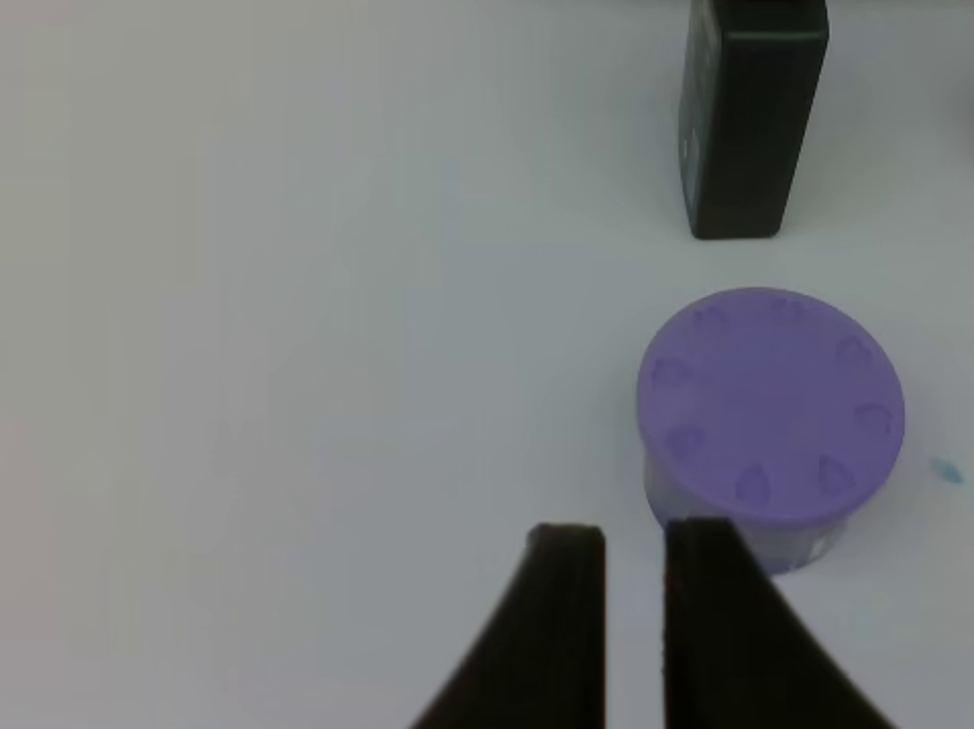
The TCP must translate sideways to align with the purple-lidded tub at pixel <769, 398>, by 45 mm to the right.
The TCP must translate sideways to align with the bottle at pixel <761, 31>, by 45 mm to the right.
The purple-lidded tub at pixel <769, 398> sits 351 mm from the camera.
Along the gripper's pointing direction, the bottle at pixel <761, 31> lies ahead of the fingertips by 263 mm.
